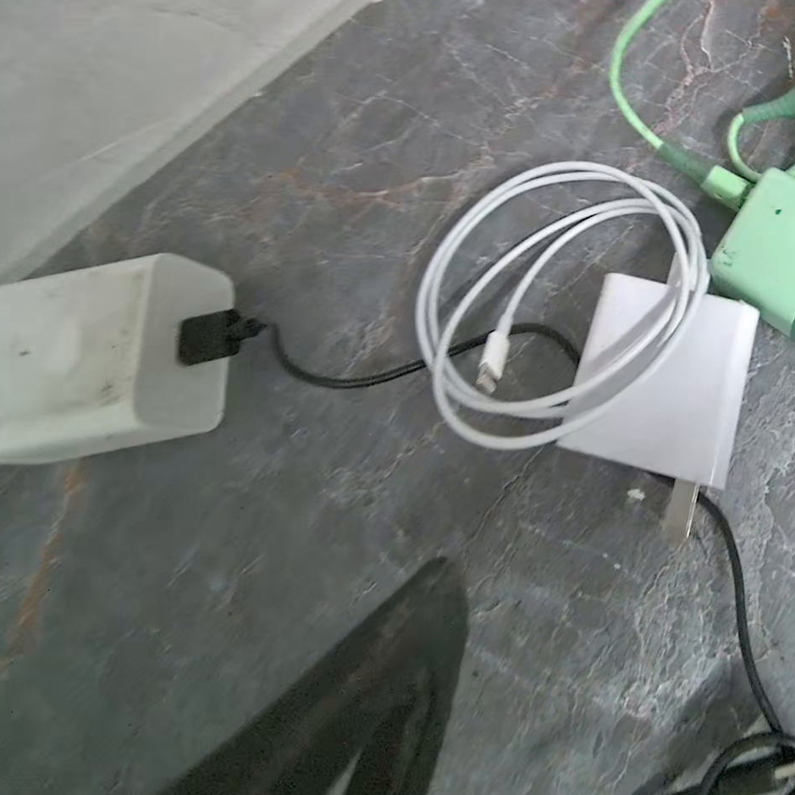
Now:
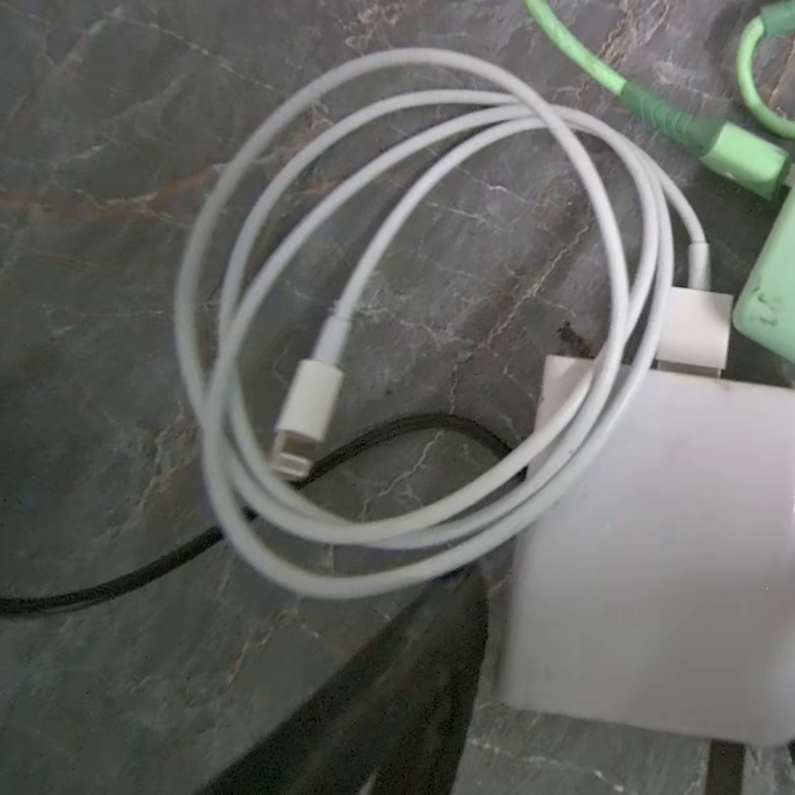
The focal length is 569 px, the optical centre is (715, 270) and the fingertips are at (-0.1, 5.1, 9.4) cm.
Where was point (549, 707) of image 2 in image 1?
[582, 448]
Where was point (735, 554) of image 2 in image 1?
[695, 387]
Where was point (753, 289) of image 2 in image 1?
[720, 246]
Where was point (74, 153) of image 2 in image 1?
[345, 166]
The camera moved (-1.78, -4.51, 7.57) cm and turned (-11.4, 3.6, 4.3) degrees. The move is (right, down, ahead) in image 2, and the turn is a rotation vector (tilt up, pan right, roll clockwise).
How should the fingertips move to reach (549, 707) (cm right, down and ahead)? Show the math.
In image 1: (582, 448)
Lens distortion: small
Corrected for the turn = (582, 448) rotated by (11.4, -3.6, -4.3) degrees = (559, 342)
Disparity in y = 342 − 707 = -365 px
Pixels from centre = 342 − 270 = 72 px
Depth = (focal length × move down − pixels from centre × move ahead) / disparity = (569 × (-4.51) − 72 × 7.57) / (-365) = (-2566.19 − 545.04) / (-365) = -3111.23 / (-365) = 8.5 cm
Right of the camera ≈ -2.5 cm
Down from the camera ≈ 6.2 cm
From the fingertips = (right, down, depth) − fingertips = (-2.5, 6.2, 8.5) − (-0.1, 5.1, 9.4) = (-2.4, 1.1, -0.9) cm
Would the fingertips close on that exact spot? maybe
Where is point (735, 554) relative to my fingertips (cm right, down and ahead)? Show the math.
In image 1: (695, 387)
Lens distortion: small
Corrected for the turn = (695, 387) rotated by (11.4, -3.6, -4.3) degrees = (664, 275)
Disparity in y = 275 − 554 = -279 px
Pixels from centre = 275 − 270 = 5 px
Depth = (focal length × move down − pixels from centre × move ahead) / disparity = (569 × (-4.51) − 5 × 7.57) / (-279) = (-2566.19 − 37.85) / (-279) = -2604.04 / (-279) = 9.3 cm
Right of the camera ≈ 0.3 cm
Down from the camera ≈ 4.4 cm
From the fingertips = (right, down, depth) − fingertips = (0.3, 4.4, 9.3) − (-0.1, 5.1, 9.4) = (0.4, -0.7, -0.1) cm
Would the fingertips close on that exact spot? yes
